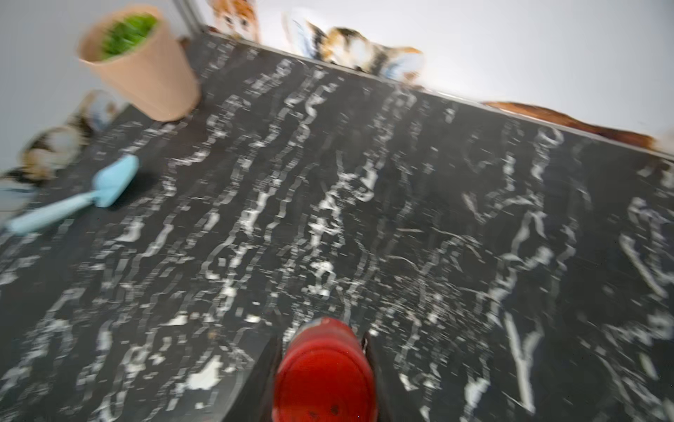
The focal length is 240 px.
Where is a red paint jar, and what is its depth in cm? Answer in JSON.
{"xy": [324, 389], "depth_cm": 7.2}
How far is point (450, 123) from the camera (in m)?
0.360
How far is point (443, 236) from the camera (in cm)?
29.5
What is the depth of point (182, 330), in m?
0.293
